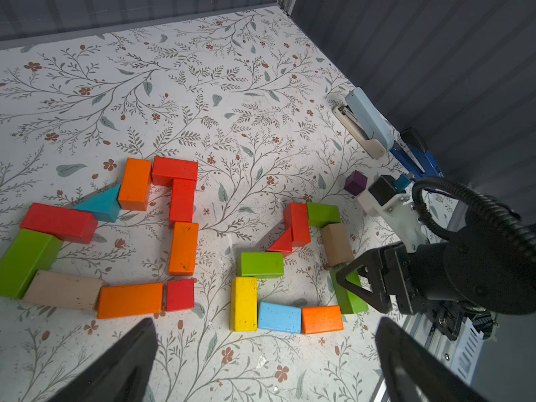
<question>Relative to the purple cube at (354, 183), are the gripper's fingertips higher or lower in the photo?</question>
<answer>lower</answer>
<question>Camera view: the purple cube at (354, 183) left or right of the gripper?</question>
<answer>right</answer>
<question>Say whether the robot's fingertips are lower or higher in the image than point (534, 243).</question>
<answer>lower</answer>
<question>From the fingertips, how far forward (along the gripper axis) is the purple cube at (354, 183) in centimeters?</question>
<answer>33.3</answer>
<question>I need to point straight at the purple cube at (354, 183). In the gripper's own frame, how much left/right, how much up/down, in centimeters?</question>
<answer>17.0 to the right; 7.8 down</answer>
